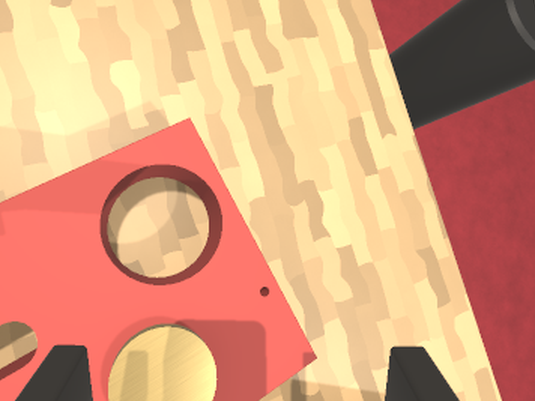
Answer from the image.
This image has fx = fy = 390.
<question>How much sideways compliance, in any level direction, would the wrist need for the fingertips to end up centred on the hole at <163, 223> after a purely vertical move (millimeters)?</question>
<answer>39 mm</answer>
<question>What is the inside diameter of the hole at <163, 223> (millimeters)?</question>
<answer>54 mm</answer>
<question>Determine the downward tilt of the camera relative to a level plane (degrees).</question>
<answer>71°</answer>
